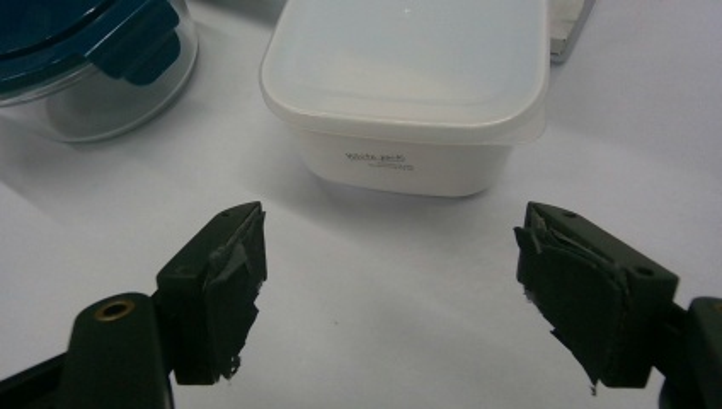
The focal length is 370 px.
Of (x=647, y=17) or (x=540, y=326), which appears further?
(x=647, y=17)

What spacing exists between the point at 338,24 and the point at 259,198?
97mm

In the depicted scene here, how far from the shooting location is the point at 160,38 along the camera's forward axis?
20.6cm

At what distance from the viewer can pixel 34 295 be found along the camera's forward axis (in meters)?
0.19

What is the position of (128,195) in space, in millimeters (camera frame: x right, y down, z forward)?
(-134, -5, 213)

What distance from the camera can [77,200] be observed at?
216 millimetres

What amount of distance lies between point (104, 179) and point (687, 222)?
30.7 cm

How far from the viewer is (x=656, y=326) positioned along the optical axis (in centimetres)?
6.6

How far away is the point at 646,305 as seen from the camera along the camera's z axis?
0.07 meters

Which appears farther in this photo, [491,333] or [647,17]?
[647,17]

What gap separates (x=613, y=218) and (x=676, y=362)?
127 millimetres

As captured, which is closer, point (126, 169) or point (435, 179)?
point (435, 179)

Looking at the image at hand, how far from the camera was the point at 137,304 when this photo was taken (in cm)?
6.5

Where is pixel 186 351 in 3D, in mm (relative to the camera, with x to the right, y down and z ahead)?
(-32, 27, 68)

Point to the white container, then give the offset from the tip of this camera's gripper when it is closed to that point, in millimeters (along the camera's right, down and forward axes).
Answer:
(409,94), offset (9, -47, 25)

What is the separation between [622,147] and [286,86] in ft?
0.55

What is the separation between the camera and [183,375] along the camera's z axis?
0.07 meters

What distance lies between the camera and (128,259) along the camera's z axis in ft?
0.64
